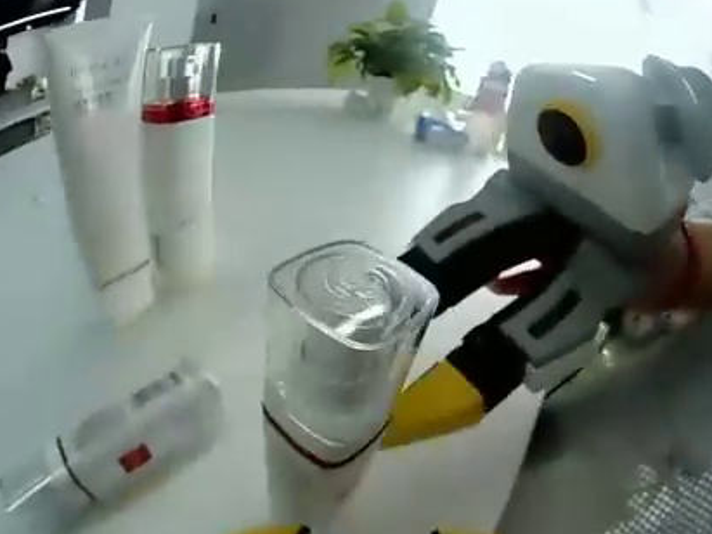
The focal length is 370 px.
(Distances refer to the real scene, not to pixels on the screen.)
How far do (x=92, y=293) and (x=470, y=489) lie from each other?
0.919 feet

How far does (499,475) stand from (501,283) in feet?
0.349

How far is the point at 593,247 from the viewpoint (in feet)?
0.422

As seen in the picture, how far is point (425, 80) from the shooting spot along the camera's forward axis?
0.893m

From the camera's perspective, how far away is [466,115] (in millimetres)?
821

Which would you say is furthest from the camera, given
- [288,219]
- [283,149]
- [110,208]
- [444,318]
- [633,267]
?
[283,149]

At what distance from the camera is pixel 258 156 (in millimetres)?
500

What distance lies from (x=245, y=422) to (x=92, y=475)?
0.270 feet

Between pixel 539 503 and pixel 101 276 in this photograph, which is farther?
pixel 101 276

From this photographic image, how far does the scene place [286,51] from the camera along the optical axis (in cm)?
225.9

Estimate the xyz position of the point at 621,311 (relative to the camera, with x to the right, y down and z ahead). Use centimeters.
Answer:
(10.0, 1.1, 11.3)

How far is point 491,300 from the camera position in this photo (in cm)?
29.6

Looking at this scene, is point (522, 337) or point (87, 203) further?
point (87, 203)

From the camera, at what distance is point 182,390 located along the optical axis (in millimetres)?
142

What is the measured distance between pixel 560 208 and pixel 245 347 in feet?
0.596

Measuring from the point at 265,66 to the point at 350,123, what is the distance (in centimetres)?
207.4

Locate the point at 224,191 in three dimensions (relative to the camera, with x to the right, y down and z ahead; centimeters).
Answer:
(-14.3, -8.9, 38.3)

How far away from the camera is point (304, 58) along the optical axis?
2236mm

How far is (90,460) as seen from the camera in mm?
106

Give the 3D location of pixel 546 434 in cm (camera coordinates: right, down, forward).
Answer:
(11.6, 9.5, 18.2)

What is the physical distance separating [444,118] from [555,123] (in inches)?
31.11

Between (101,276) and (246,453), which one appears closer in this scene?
(246,453)

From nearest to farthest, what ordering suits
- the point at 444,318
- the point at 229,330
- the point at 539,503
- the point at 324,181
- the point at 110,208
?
1. the point at 539,503
2. the point at 110,208
3. the point at 229,330
4. the point at 444,318
5. the point at 324,181
